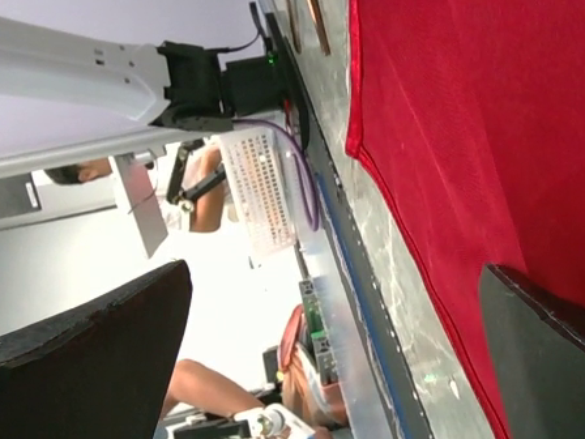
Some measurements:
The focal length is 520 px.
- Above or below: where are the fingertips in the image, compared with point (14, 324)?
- Above
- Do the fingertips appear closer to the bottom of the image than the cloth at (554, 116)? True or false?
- True
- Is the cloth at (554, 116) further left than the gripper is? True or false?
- False
